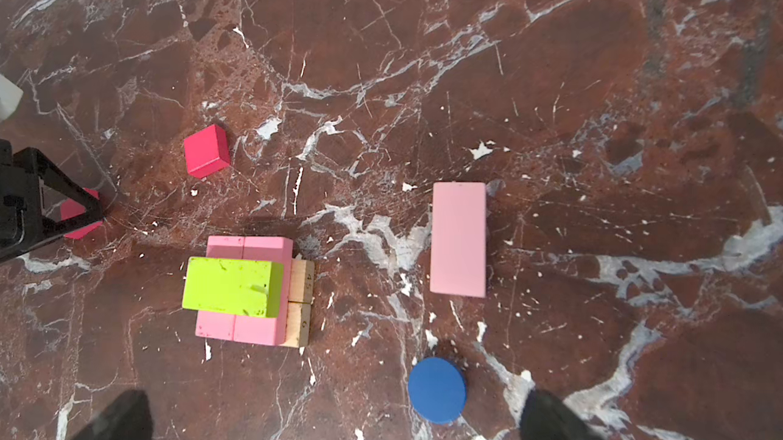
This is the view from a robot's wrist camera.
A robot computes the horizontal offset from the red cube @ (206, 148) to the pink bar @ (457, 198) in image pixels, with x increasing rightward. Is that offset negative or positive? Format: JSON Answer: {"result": "positive"}
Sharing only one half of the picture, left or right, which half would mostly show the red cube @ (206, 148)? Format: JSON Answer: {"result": "left"}
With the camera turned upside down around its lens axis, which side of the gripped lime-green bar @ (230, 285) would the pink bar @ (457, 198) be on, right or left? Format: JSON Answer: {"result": "left"}
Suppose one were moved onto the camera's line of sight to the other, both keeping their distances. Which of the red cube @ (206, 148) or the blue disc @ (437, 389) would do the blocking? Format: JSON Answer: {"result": "the blue disc"}
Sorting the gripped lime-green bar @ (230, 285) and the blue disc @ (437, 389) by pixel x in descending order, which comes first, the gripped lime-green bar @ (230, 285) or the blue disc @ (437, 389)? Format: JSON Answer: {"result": "the blue disc"}
